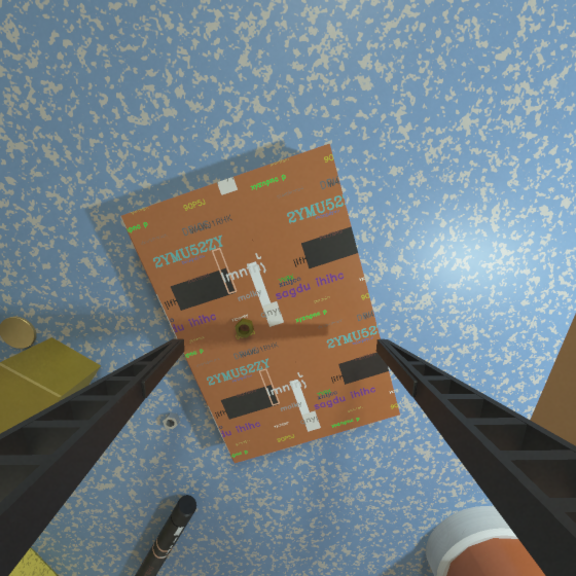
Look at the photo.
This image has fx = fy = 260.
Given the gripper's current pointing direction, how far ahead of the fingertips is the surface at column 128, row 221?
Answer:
2.2cm.
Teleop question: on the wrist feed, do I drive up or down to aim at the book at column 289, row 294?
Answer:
Up.
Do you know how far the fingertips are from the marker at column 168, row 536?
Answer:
19.8cm.
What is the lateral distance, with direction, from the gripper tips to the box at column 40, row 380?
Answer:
Left by 14.0cm.
